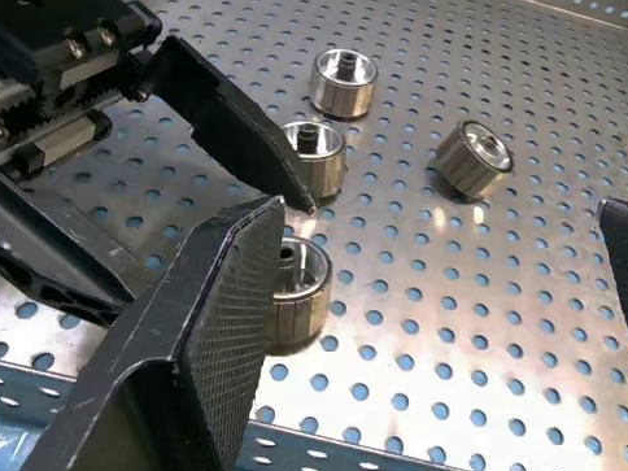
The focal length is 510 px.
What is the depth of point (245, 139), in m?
0.184
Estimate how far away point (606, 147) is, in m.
0.325
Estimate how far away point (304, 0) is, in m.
0.363
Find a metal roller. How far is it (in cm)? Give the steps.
Pixel: (472, 158)
Edges: (448, 134), (496, 182)
Apparent size = √((496 - 448)² + (182 - 134)²) = 68 px
True size ≈ 3.3 cm
Distance = focal length × true size / apparent size = 510 × 3.3 / 68 = 24.8 cm
